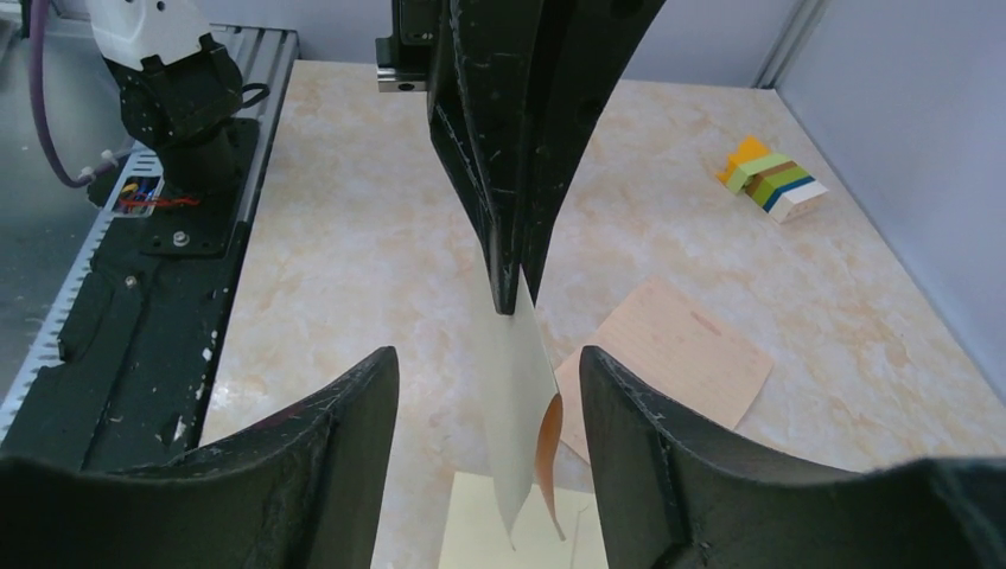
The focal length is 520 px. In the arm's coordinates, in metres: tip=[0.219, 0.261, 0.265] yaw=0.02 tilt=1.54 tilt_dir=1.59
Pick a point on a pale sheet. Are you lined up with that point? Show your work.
Pale sheet: pixel (521, 392)
Going straight down, the gripper lands at: (435, 549)
Gap right in the picture ≈ 0.015 m
Gap up in the picture ≈ 0.004 m
Picture right, in the arm's axes = (cos(yaw), sin(yaw)) = (cos(0.02), sin(0.02)) = (1.000, 0.020)
Picture up, in the arm's axes = (-sin(yaw), cos(yaw)) = (-0.020, 1.000)
Move = gap right · picture right + gap up · picture up = 0.015 · (1.000, 0.020) + 0.004 · (-0.020, 1.000) = (0.015, 0.004) m
New position = tip + move = (0.219, 0.261) + (0.015, 0.004) = (0.234, 0.265) m
Length of the move = √(0.015² + 0.004²) = 0.016 m
Lined up (within 0.02 m)? 0.016 < 0.02, so yes
